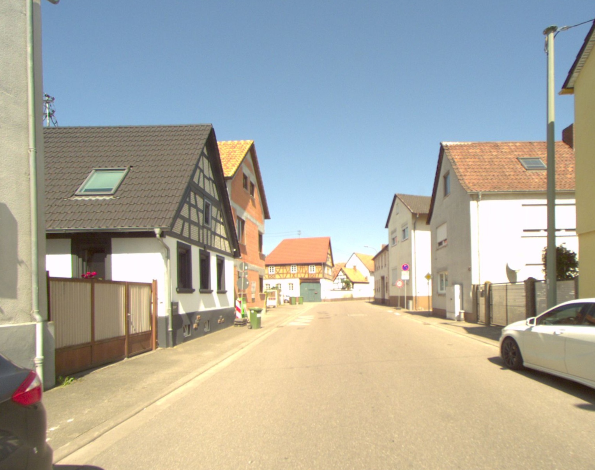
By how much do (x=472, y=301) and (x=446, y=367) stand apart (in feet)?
31.0

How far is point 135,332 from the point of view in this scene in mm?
8973

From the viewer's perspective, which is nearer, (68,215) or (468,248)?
(68,215)

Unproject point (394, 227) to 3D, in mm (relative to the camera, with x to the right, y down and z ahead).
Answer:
(9370, -657, 33905)

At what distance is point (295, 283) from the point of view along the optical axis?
5840 cm

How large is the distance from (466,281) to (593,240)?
838 cm

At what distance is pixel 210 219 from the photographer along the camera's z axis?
14.2 meters

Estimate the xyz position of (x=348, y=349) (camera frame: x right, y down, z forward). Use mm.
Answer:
(1434, 3171, 9391)

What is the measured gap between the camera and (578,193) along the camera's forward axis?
8.38 metres

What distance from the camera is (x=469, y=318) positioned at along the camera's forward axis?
15.4 metres

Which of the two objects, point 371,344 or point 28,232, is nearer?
point 28,232

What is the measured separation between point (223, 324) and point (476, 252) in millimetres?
11505

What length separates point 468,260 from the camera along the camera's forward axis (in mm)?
15780

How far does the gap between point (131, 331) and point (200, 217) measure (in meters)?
5.33

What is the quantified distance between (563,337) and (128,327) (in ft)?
29.3

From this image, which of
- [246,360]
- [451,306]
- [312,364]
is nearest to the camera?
[312,364]

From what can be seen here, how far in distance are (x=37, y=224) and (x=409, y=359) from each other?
7.60 metres

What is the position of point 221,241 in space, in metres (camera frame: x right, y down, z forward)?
(-3.15, 0.33, 15.48)

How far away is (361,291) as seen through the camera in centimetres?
6442

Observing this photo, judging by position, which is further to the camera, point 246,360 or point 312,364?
point 246,360

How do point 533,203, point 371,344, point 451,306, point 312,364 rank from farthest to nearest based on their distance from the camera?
1. point 451,306
2. point 533,203
3. point 371,344
4. point 312,364

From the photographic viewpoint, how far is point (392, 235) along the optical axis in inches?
1363

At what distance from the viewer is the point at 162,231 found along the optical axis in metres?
9.78
